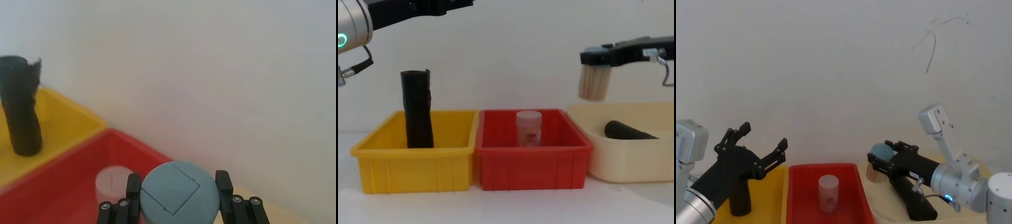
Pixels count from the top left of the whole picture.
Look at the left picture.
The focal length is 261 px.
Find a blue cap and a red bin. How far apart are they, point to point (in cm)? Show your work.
Blue cap: pixel (174, 195), depth: about 15.2 cm
Red bin: pixel (40, 210), depth: about 35.1 cm
Gap across the image: about 19.1 cm
Depth gap = 35.1 - 15.2 = 19.9 cm
Total distance = sqrt(gap across the image^2 + depth gap^2) = sqrt(19.1^2 + 19.9^2) = 27.6 cm
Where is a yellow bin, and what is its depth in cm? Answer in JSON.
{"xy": [67, 120], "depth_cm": 47.0}
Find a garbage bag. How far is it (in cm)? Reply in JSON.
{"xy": [17, 105], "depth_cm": 37.2}
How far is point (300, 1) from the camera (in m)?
0.284
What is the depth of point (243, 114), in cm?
37.4
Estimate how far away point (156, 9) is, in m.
0.377
